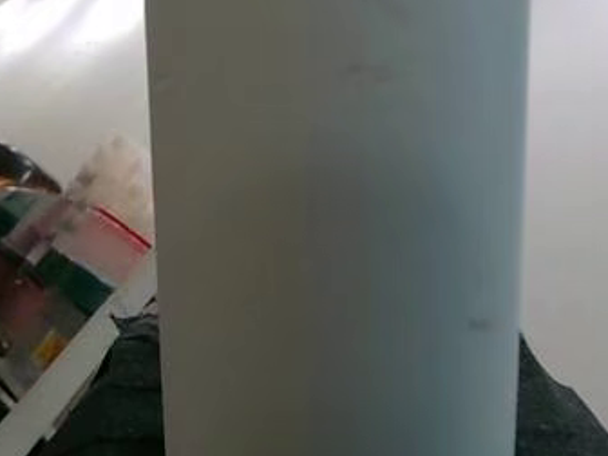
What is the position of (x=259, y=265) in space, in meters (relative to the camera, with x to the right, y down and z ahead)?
(-0.004, 0.003, 0.061)

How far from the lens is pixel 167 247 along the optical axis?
0.065 meters

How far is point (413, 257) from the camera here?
6.0cm

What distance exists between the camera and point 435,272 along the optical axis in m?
0.061

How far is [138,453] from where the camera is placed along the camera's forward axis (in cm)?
6.6

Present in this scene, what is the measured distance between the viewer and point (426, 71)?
0.060 metres

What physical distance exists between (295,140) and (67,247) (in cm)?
139.7

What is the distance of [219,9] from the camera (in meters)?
0.061

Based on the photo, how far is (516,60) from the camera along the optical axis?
6.4cm

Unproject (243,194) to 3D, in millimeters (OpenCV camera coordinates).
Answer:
(-5, -3, 61)

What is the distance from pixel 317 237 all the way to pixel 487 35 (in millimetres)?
22

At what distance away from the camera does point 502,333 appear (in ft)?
0.205

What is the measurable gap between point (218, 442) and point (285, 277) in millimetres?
14

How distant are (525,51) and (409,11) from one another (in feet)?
0.041

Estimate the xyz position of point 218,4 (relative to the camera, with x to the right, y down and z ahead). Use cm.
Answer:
(-0.7, -1.9, 6.1)

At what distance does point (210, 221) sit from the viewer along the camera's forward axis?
0.063 metres

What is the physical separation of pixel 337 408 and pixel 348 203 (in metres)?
0.016
